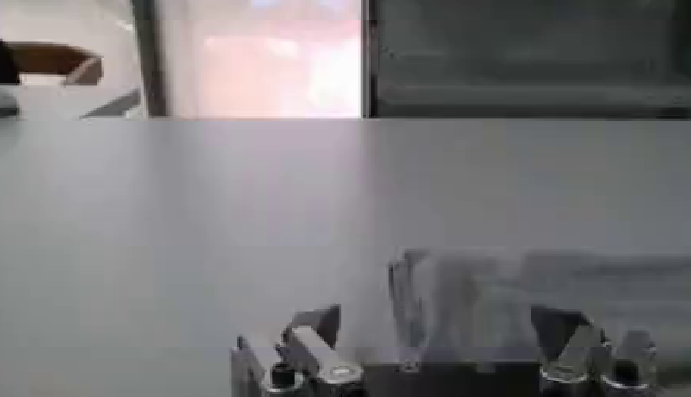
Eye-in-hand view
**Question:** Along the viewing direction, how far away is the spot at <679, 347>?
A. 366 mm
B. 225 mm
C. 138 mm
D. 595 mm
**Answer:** B

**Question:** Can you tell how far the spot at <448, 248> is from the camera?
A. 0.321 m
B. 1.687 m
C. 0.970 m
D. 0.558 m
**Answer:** A

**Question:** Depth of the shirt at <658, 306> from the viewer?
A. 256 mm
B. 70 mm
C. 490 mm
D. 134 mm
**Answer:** A

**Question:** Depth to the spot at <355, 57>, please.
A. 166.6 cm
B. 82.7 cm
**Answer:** A

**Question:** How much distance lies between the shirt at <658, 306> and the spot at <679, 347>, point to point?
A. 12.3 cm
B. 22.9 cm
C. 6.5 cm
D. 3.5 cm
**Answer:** D

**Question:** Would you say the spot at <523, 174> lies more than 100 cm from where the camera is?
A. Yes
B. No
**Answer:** B

